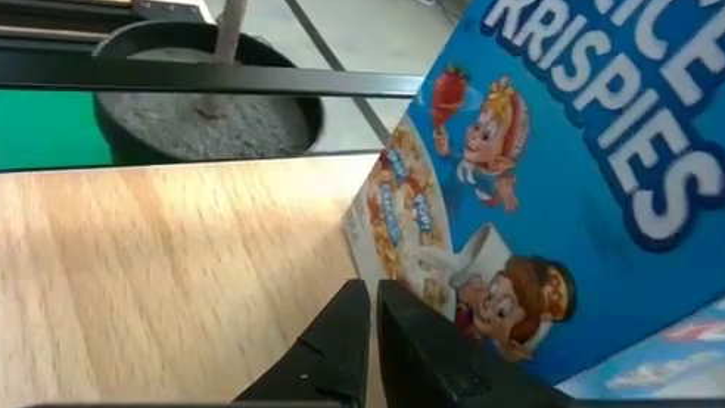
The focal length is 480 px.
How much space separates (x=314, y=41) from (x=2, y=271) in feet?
7.365

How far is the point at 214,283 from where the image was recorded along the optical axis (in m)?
0.119

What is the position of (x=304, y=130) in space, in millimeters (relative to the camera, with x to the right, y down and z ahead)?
(-35, -43, 283)

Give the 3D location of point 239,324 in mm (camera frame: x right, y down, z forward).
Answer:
(-30, 30, 115)

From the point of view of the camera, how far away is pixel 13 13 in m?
0.352

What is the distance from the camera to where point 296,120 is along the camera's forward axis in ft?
0.936

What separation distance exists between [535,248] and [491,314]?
1.7 centimetres

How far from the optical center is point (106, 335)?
10.1 cm

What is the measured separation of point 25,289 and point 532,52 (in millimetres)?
114

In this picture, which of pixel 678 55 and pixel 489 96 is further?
pixel 489 96

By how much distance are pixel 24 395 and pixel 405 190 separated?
0.092 m

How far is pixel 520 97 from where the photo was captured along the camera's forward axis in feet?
0.296

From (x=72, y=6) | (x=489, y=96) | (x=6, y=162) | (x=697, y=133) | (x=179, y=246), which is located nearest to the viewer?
(x=697, y=133)

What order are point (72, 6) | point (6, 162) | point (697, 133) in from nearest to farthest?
point (697, 133) → point (6, 162) → point (72, 6)

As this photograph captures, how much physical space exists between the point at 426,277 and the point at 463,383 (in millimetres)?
49

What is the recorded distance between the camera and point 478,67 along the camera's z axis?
100mm

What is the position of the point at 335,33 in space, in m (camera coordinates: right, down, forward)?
(-0.135, -0.822, 2.344)

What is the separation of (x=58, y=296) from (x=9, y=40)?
0.320 m

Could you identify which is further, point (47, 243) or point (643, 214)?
point (47, 243)

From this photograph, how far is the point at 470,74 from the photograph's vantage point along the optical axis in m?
0.102

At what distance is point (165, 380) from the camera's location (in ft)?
0.327

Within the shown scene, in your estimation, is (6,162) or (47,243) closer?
(47,243)

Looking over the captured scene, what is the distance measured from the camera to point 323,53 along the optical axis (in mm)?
2170
